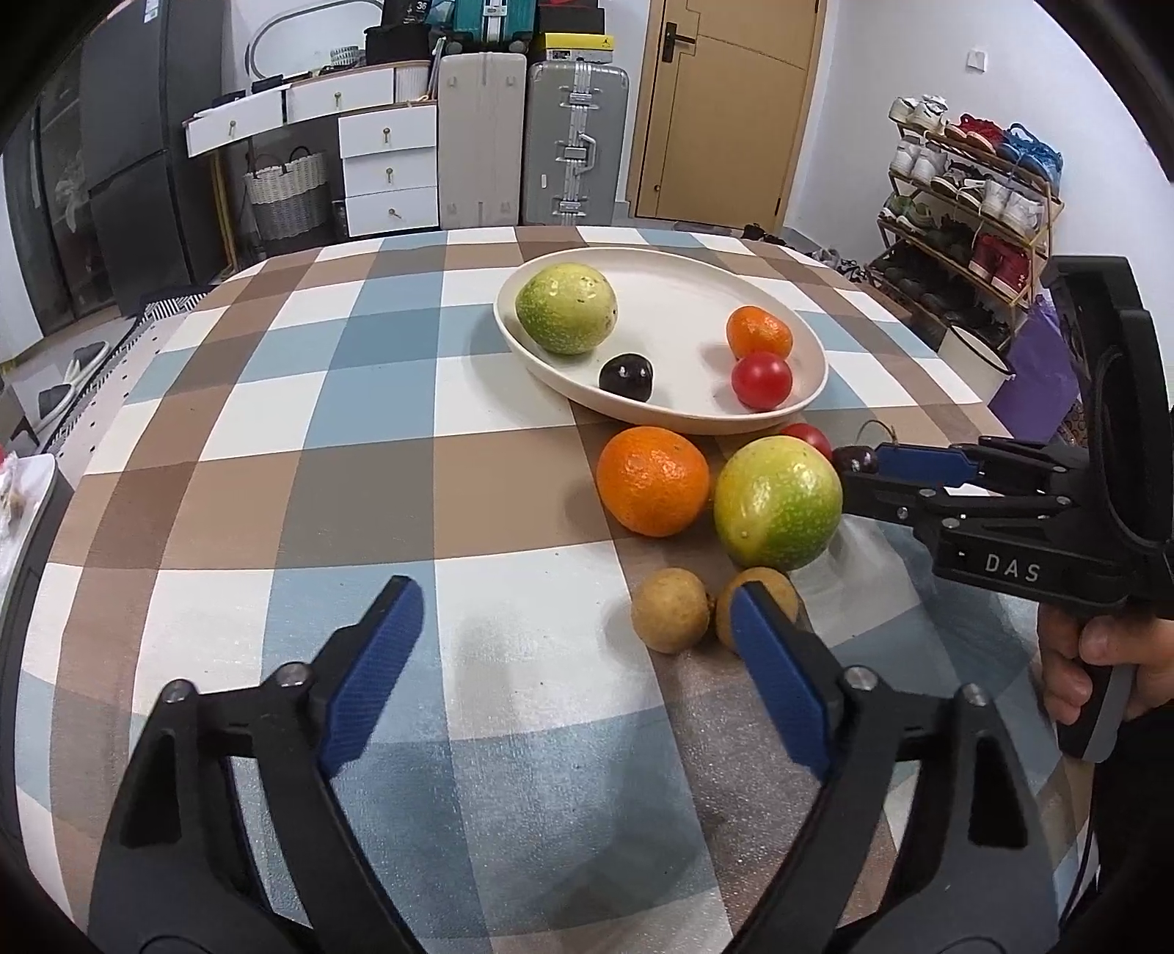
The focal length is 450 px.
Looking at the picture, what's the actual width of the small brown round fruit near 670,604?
1.1 inches
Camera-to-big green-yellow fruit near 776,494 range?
6.1 inches
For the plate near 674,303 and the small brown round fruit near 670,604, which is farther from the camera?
the plate
